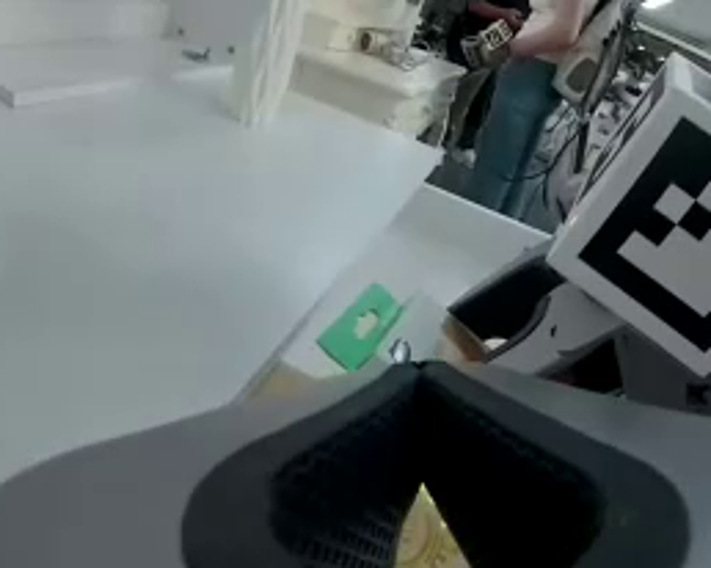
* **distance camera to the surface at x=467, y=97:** 72.5 inches
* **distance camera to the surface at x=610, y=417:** 3.2 inches
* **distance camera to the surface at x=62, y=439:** 6.6 inches
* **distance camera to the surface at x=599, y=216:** 4.1 inches
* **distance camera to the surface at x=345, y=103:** 40.1 inches
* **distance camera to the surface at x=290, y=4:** 15.7 inches
